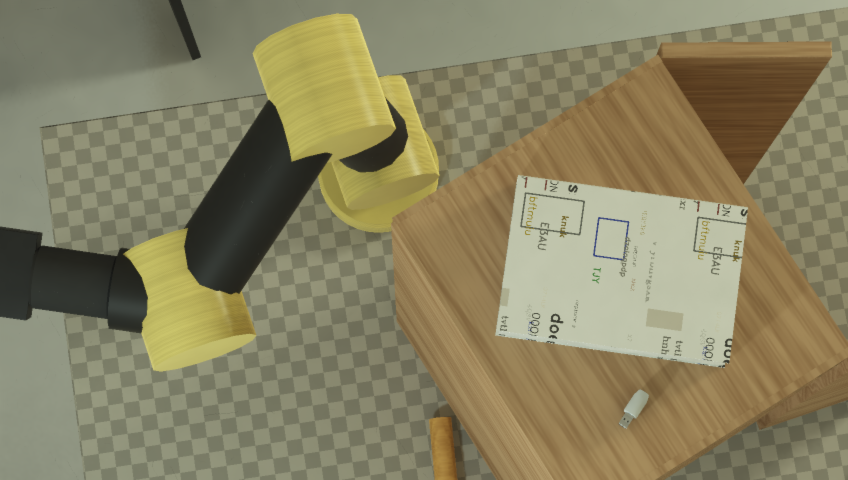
sensor-to-book at (622, 271) distance:
1.97 m
the spot at pixel (455, 405) depth:
2.50 m
the spot at pixel (145, 276) z distance from camera:
2.20 m
measured depth of the plug at (634, 408):
1.97 m
the spot at pixel (662, 455) depth estimate:
1.97 m
the plug at (634, 408) / the book at (622, 271) distance:
0.12 m
